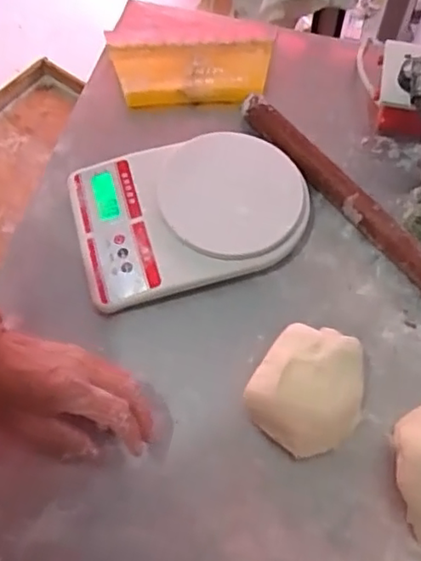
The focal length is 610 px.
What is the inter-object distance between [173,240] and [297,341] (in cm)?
14.6

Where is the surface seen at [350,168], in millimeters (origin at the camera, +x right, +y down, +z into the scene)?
(146, -117, 619)

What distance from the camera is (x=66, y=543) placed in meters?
0.482

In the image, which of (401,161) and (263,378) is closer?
(263,378)

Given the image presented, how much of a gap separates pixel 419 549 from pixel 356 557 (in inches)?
1.91

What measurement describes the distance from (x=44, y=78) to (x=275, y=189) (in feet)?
2.489

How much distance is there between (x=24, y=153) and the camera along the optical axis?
1072mm

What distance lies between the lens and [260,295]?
22.22 inches

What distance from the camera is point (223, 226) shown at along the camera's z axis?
55.1 cm

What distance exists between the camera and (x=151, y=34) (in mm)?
692

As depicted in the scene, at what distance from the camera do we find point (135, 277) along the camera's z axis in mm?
547

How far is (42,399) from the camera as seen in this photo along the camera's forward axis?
44.0 centimetres

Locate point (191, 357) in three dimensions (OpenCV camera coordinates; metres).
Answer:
(-0.016, 0.067, 0.543)

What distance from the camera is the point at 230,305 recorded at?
561 millimetres

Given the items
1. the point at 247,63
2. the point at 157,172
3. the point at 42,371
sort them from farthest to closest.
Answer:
the point at 247,63, the point at 157,172, the point at 42,371

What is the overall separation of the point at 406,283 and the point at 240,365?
0.177 meters

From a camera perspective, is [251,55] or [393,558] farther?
[251,55]

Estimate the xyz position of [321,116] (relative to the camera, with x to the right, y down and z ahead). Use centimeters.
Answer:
(12.5, -18.5, 66.6)

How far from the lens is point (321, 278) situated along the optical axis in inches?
22.52

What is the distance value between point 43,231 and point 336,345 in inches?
11.55

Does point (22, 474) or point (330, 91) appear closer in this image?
point (22, 474)

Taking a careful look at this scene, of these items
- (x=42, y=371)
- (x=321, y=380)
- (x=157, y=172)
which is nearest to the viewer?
(x=42, y=371)

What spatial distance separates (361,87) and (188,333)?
331 mm
